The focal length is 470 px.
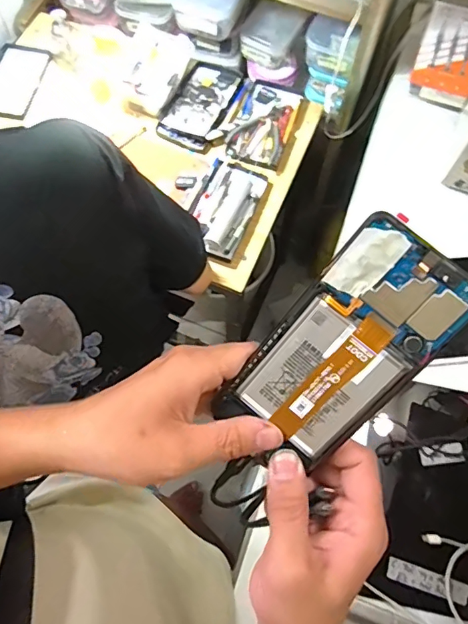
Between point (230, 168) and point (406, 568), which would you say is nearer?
point (406, 568)

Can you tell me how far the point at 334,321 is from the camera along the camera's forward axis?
0.255 m

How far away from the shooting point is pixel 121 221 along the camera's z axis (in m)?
0.636

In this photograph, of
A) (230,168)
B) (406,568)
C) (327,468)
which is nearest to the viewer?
(327,468)

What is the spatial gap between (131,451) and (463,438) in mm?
526

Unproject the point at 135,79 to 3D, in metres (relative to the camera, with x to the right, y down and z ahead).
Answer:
(-0.183, -0.433, 0.873)

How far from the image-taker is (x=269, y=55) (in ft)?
3.242

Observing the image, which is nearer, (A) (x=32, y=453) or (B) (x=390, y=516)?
(A) (x=32, y=453)

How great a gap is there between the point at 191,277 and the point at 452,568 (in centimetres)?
52.8

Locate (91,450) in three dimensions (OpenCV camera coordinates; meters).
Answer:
(-0.080, 0.077, 0.265)

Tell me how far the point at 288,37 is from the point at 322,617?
1046 millimetres

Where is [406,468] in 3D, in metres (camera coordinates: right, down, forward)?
(0.230, 0.207, 0.630)

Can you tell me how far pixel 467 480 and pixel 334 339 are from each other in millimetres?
489

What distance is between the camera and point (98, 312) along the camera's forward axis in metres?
0.686

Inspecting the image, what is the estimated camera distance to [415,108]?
0.808m

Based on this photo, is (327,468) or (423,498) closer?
(327,468)

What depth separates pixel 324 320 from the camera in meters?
0.257

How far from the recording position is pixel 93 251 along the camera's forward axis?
25.01 inches

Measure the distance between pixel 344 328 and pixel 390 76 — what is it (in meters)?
0.806

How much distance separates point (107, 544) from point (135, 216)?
409mm

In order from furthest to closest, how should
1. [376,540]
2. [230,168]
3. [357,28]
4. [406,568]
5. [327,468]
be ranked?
[230,168] > [357,28] > [406,568] > [327,468] > [376,540]

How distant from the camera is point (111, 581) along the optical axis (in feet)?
1.134

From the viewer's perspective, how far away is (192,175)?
0.884 m
